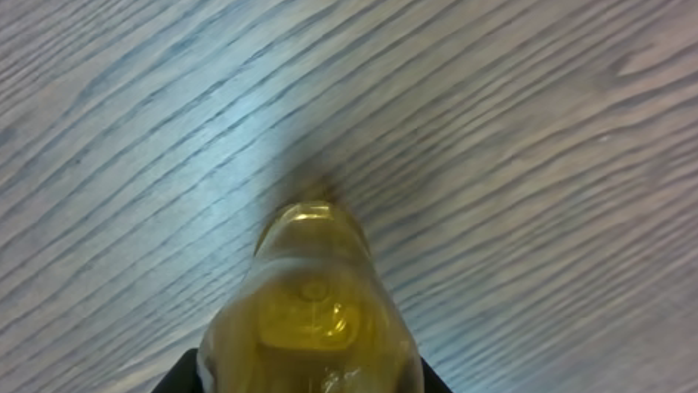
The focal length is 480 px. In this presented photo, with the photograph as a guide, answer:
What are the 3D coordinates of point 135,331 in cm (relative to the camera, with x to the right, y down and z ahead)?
(-10.0, 6.4, 21.7)

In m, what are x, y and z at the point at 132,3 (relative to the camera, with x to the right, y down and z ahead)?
(-0.092, -0.082, 0.198)

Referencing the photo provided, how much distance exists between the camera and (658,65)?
225 mm

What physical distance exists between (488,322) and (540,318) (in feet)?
0.084

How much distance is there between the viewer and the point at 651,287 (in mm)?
240

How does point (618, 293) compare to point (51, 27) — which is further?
point (618, 293)

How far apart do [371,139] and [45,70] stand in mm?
145

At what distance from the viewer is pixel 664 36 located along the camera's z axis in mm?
224

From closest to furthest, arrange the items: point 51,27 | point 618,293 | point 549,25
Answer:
point 51,27 < point 549,25 < point 618,293

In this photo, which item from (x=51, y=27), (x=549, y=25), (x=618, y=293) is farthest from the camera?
(x=618, y=293)

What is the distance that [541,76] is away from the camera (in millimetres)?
221

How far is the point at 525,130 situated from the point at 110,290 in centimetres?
20.4

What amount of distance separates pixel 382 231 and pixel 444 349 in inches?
2.61

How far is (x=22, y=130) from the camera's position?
20.0 centimetres

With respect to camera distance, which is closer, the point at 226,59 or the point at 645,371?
the point at 226,59

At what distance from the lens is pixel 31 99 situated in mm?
199

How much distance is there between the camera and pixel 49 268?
209 mm

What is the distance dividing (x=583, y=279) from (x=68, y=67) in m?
0.254

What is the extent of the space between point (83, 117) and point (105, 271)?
7.0 centimetres

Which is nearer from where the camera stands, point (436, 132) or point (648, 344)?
point (436, 132)

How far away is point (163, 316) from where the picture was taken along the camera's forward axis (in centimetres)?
21.8

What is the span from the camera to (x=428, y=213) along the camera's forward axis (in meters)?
0.224

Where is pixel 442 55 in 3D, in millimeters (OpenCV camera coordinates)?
(41, -62, 215)
